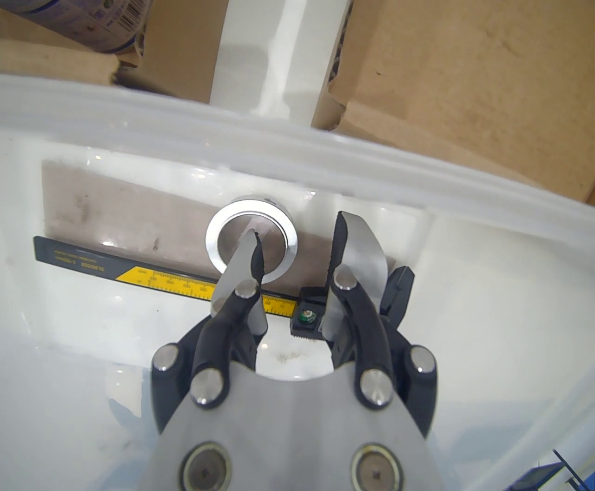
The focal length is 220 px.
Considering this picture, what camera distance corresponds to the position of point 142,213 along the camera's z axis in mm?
124

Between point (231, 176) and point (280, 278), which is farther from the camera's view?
point (280, 278)

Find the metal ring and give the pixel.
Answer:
(250, 208)

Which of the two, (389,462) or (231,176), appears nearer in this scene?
(389,462)

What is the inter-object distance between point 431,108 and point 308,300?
4.98 inches

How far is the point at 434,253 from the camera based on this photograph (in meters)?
0.146

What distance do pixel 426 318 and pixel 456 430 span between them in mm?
202

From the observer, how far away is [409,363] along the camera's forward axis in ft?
0.217

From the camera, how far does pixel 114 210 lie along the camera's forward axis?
0.122 meters

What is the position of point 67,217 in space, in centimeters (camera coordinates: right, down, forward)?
(-13.4, -1.1, 12.1)

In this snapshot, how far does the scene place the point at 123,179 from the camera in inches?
4.58

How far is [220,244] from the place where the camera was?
0.403ft

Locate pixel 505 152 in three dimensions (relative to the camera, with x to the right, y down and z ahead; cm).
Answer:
(12.4, -5.0, 12.5)

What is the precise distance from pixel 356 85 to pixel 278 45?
0.139ft

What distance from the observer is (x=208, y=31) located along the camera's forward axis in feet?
0.270

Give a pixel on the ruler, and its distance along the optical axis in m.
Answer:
[153, 279], 0.131 m

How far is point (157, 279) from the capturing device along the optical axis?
0.131 m

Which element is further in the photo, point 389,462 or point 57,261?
point 57,261

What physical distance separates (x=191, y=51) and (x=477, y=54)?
13.8cm
